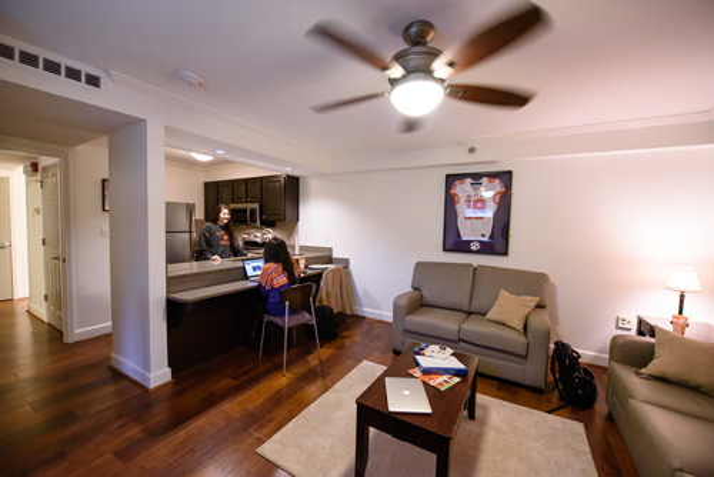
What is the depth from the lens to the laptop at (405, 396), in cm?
159.8
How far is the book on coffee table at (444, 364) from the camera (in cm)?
188.7
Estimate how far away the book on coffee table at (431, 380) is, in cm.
179.8
